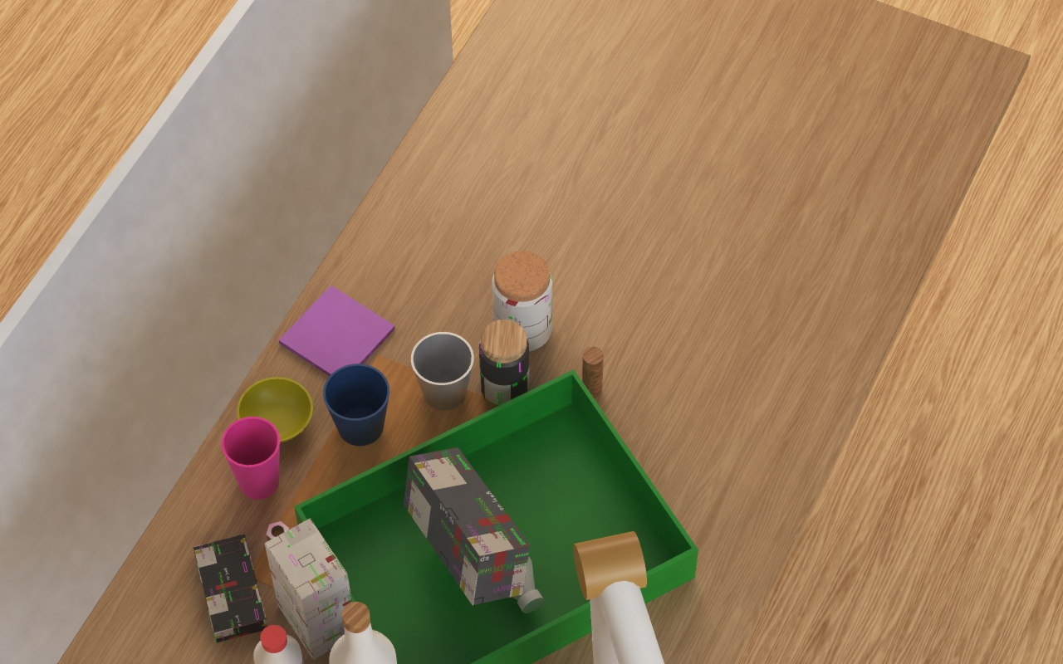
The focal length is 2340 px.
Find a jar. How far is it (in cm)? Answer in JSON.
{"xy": [503, 362], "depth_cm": 295.2}
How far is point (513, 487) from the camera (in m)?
2.98
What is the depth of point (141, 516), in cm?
352.9
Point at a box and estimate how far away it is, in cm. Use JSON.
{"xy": [230, 588], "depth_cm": 288.0}
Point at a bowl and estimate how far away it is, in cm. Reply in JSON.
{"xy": [278, 405], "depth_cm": 305.0}
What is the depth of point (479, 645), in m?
2.86
